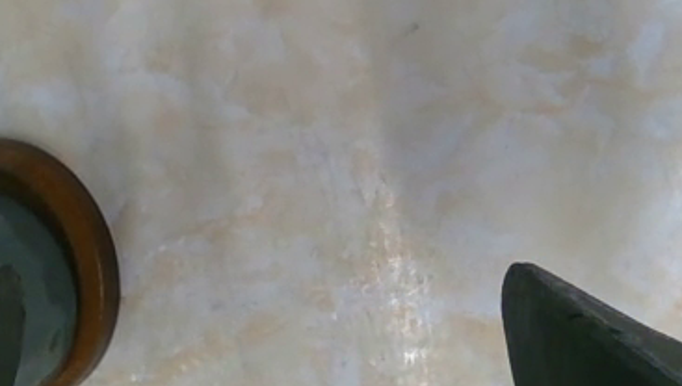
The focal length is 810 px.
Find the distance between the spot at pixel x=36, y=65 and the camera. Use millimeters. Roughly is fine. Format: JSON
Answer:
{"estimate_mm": 301}
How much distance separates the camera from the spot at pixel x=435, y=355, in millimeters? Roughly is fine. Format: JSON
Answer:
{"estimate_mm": 269}
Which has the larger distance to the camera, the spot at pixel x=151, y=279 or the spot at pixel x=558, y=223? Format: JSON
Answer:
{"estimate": "spot at pixel x=151, y=279"}
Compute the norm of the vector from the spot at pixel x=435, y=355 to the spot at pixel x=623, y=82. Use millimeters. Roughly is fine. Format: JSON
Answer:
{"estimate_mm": 104}
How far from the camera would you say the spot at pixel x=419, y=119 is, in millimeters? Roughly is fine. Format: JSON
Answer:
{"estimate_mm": 260}
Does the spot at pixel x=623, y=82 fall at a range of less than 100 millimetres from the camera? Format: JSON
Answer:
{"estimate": false}
